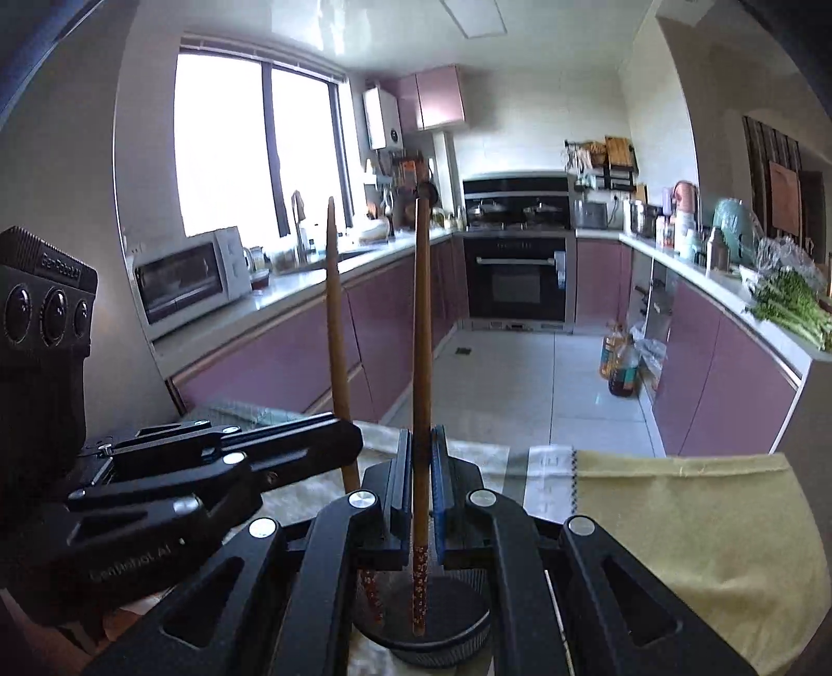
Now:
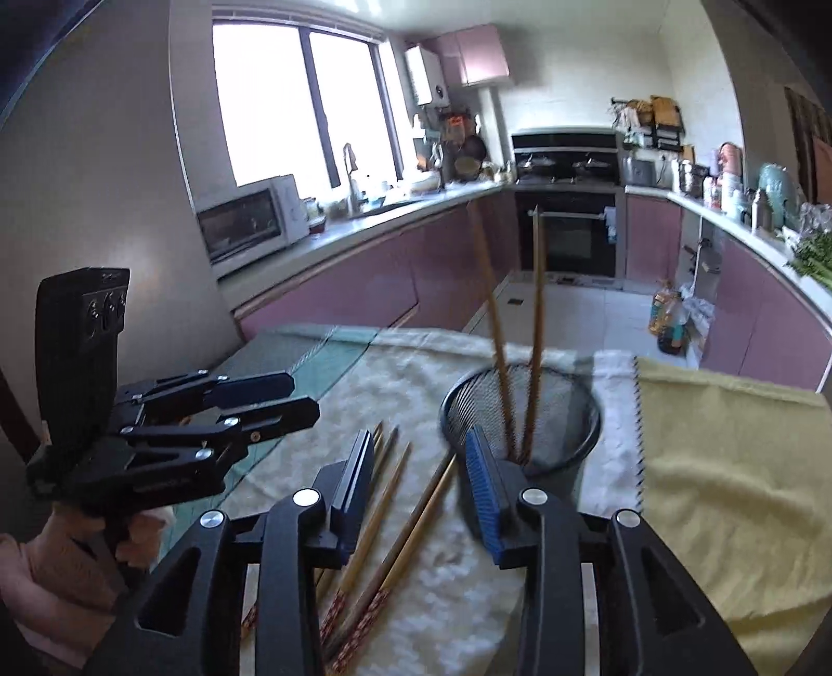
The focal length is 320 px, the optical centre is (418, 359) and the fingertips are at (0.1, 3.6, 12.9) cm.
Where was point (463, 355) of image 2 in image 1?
[388, 454]
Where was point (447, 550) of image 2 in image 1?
[371, 666]
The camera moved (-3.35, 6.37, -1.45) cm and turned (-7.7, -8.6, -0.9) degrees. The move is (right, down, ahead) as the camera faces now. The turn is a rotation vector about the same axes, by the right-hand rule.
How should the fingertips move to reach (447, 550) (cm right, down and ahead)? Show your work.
Same point in image 1: (371, 666)
Lens distortion: too large to triangulate
Estimated depth ≈ 18.9 cm
Right of the camera ≈ 2.0 cm
Down from the camera ≈ 13.0 cm
From the fingertips = (right, down, depth) − fingertips = (2.0, 13.0, 18.9) − (0.1, 3.6, 12.9) = (1.9, 9.4, 6.0) cm
Would the fingertips close on that exact spot? no
